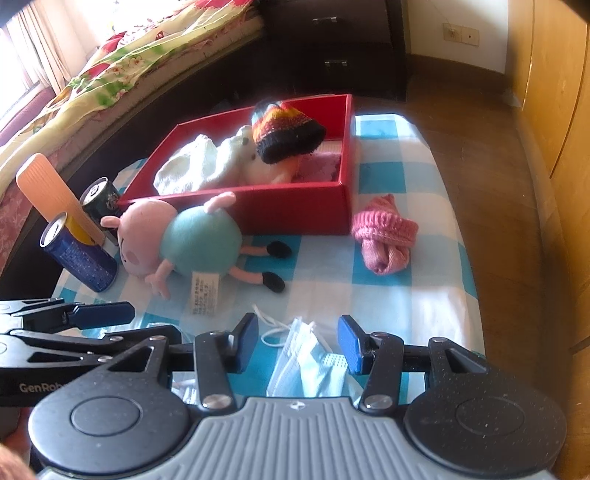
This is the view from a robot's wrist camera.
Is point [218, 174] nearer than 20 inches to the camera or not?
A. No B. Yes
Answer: B
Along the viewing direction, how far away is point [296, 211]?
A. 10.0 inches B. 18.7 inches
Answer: A
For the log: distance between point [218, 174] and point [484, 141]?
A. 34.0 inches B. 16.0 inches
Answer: A
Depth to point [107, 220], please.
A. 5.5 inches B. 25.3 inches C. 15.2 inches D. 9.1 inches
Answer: D
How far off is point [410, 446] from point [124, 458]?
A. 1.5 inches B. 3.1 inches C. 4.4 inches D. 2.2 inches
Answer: D
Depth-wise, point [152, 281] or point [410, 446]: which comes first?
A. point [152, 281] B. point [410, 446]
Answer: B
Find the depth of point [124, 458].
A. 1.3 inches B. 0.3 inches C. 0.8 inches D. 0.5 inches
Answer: A
